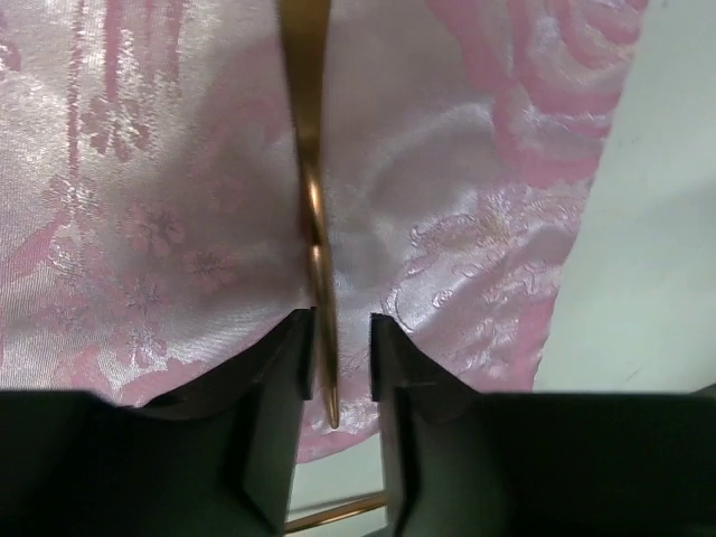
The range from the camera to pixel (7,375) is 12.9 cm.
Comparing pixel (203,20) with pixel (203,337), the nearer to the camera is pixel (203,20).
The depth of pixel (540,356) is 22.2 cm.
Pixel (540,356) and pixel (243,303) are 15.6 cm apart.
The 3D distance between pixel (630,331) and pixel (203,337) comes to 24.3 cm.
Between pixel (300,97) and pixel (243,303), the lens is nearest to pixel (300,97).
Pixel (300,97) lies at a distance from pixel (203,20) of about 2.7 cm.
